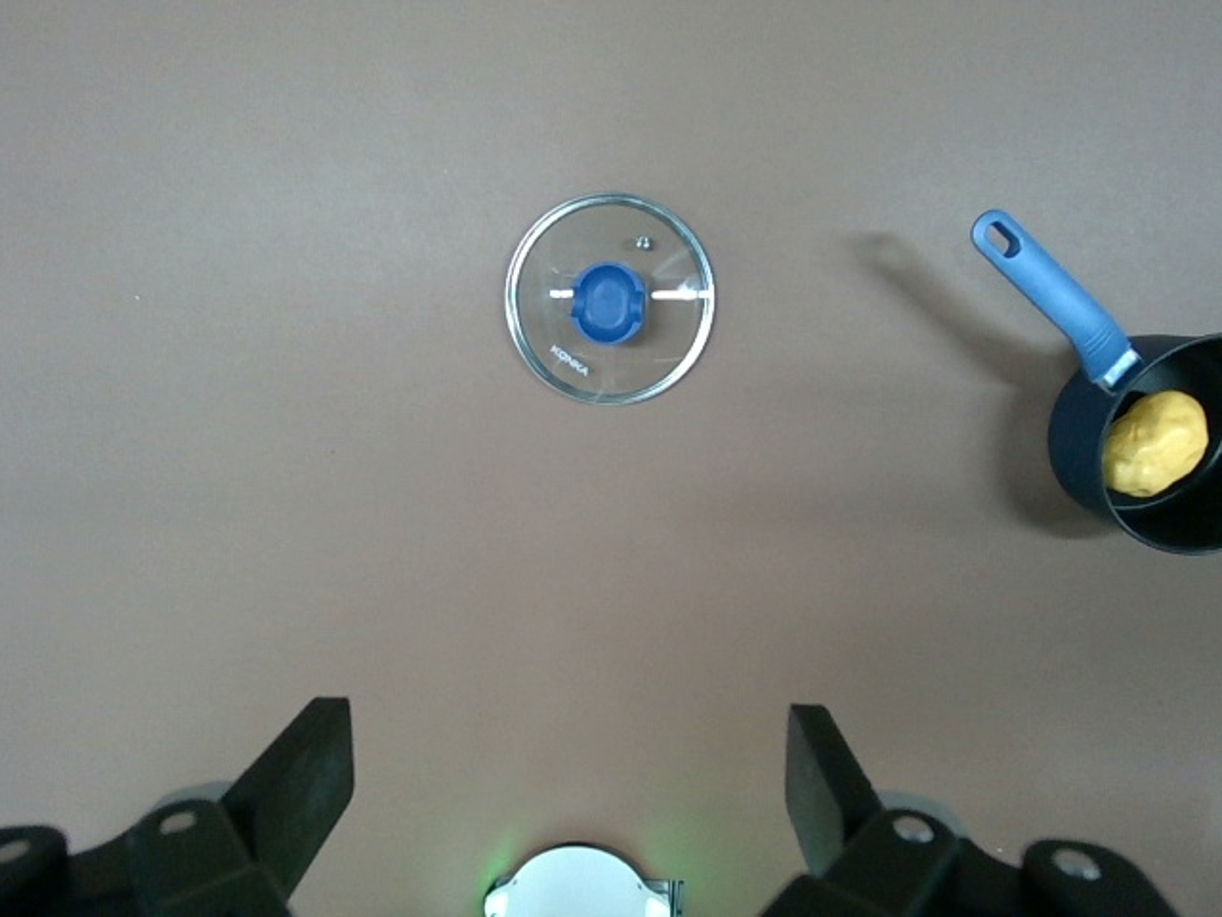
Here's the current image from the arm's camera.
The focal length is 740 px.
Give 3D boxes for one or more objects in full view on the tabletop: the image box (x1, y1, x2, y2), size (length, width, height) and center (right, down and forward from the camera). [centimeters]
glass pot lid: [506, 193, 714, 403], [17.0, 16.7, 6.1], [-0.1, -12.7, 59.3] cm

